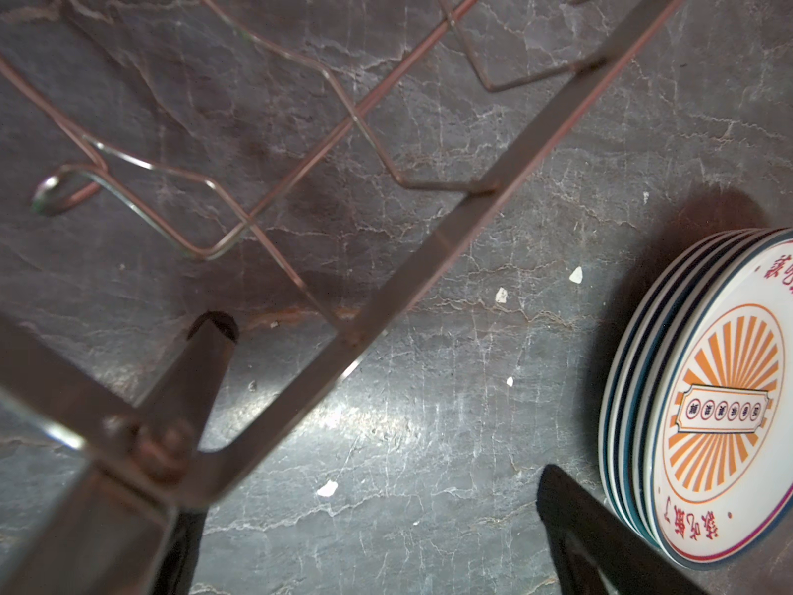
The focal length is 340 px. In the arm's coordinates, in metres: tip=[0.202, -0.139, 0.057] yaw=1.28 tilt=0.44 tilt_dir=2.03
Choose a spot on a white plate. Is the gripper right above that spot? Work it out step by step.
White plate: at (731, 488)
Going straight down, the gripper lands at: (330, 404)
Gap right in the picture ≈ 0.244 m
Gap up in the picture ≈ -0.079 m
Picture right, in the arm's axes = (cos(yaw), sin(yaw)) = (cos(1.28), sin(1.28)) = (0.287, 0.958)
Picture up, in the arm's axes = (-sin(yaw), cos(yaw)) = (-0.958, 0.287)
Move = gap right * picture right + gap up * picture up = 0.244 * (0.287, 0.958) + (-0.079) * (-0.958, 0.287) = (0.146, 0.211) m
New position = tip + move = (0.202, -0.139) + (0.146, 0.211) = (0.348, 0.072) m
Length of the move = sqrt(0.146^2 + 0.211^2) = 0.257 m
Lined up (within 0.02 m)? 0.257 >= 0.02, so no
